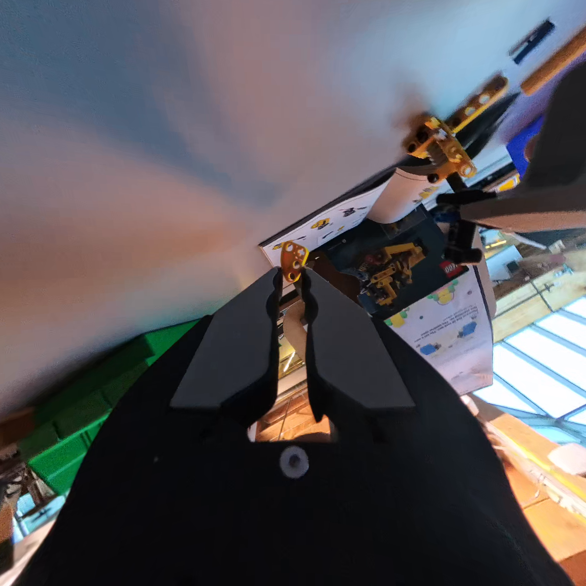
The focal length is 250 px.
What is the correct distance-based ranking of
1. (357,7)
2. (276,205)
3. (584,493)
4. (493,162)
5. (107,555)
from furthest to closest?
(584,493), (493,162), (276,205), (357,7), (107,555)

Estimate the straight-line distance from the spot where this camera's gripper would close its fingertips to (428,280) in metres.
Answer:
0.225

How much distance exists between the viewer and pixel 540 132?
0.362 feet

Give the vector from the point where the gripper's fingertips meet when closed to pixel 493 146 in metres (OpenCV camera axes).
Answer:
(0.266, -0.180, 0.172)

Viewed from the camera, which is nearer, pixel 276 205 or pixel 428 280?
pixel 276 205

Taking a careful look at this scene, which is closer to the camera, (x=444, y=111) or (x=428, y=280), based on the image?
(x=444, y=111)

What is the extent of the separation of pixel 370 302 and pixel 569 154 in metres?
0.214

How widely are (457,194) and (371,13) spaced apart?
2.84 inches

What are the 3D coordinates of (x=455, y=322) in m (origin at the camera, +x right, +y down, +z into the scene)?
(0.289, 0.052, 0.437)

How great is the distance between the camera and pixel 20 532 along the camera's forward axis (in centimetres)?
396.7

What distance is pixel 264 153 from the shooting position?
0.094 metres

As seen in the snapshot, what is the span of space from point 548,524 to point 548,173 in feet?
10.693

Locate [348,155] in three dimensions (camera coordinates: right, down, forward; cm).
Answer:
(3.0, -7.4, 13.2)

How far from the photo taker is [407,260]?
30.9 cm

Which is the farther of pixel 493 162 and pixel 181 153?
pixel 493 162

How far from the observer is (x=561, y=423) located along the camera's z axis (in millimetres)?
3963

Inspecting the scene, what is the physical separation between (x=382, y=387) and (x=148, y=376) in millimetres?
67

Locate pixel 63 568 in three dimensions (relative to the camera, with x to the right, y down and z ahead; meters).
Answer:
(-0.035, 0.042, 0.038)

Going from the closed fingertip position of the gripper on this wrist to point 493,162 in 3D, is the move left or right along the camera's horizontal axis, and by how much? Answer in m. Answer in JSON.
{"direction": "right", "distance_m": 0.390}

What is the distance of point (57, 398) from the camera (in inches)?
10.46

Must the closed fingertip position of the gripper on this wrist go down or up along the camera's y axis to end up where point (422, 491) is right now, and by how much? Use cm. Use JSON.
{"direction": "down", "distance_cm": 5.1}

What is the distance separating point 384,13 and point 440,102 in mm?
89

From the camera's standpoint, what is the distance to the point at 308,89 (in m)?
0.077

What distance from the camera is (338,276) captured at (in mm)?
327

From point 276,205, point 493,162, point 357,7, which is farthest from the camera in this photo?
point 493,162

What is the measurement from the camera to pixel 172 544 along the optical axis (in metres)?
0.040

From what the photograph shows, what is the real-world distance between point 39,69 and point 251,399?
7.9 cm
